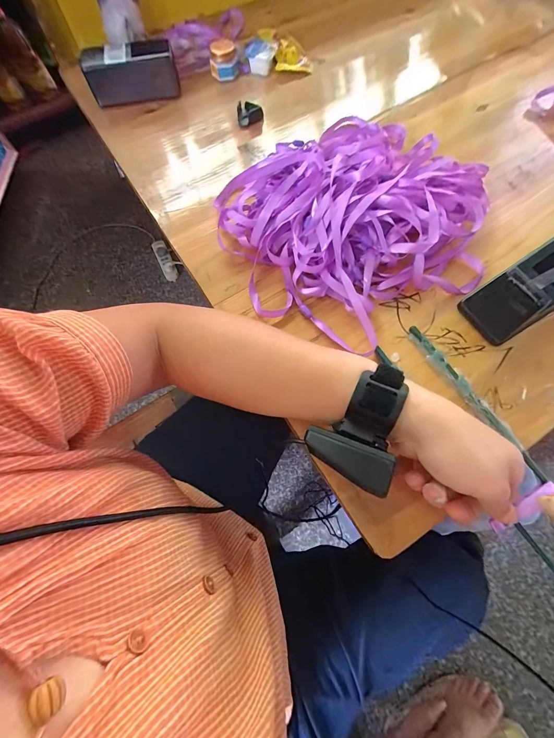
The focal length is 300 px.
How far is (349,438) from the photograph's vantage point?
22.6 centimetres

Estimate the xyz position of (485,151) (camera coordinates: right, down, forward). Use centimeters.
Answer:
(29.3, -30.6, 41.8)

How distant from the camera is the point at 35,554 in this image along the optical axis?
0.15 metres

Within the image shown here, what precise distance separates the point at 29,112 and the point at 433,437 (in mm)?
2738

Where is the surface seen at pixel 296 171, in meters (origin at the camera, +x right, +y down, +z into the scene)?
(0.024, -0.246, 0.369)

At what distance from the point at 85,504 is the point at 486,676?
45.42 inches

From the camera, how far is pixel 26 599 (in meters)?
0.14

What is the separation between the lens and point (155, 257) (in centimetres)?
128.7

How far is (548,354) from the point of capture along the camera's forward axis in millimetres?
312

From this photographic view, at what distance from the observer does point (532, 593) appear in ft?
2.79

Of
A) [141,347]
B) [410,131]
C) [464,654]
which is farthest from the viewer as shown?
[464,654]

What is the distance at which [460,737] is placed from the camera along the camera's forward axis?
0.64 m

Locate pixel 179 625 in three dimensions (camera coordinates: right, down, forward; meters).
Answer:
(-0.064, 0.168, 0.194)

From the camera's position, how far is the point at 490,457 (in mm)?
200

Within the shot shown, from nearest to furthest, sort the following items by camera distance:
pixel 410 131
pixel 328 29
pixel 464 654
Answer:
pixel 410 131
pixel 328 29
pixel 464 654

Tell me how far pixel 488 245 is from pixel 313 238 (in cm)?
21.5

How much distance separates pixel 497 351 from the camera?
312 mm

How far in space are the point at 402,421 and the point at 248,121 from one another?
483 mm

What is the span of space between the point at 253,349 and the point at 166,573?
0.17 meters

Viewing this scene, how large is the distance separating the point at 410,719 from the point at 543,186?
1.13 meters

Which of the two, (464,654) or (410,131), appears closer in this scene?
(410,131)

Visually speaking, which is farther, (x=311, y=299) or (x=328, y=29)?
(x=328, y=29)
